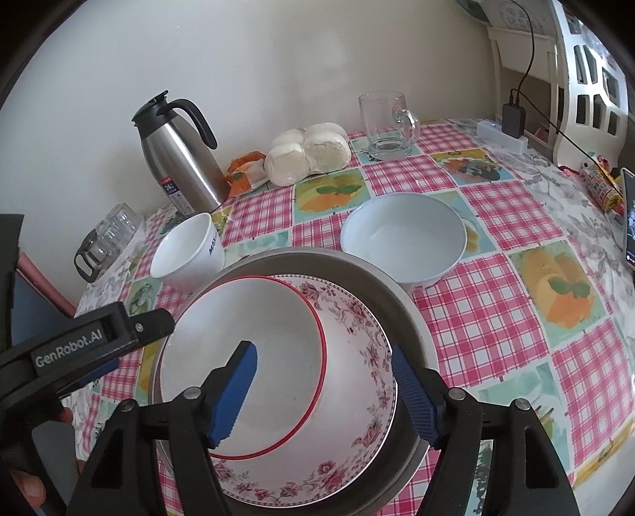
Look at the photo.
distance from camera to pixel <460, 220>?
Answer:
It's about 193 millimeters away.
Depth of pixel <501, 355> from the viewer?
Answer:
Estimated at 163 millimeters.
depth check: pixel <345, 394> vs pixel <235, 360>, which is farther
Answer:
Looks like pixel <345, 394>.
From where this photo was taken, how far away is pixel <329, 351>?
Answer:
I'd estimate 182 millimeters.
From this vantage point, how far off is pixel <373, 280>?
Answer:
I'd estimate 181 millimeters.
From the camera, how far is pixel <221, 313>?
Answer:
About 164 millimeters.
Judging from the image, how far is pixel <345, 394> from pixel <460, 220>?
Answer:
Around 178 millimeters, point to point.
